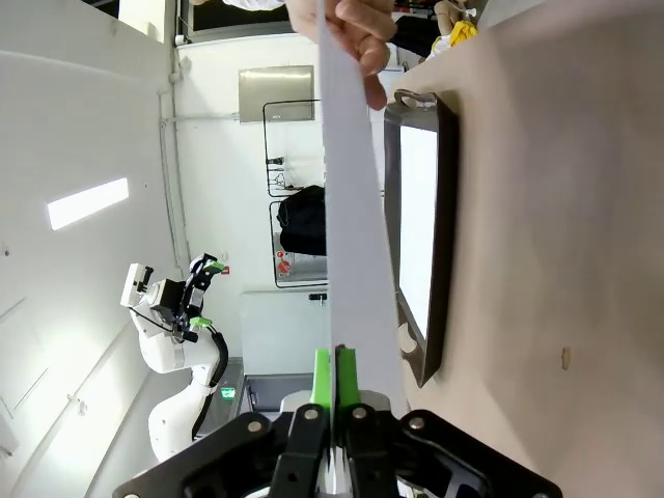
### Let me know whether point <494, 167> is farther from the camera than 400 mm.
no

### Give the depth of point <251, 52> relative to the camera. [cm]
361.6

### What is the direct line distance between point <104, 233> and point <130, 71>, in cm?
152.1

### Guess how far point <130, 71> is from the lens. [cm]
274.3

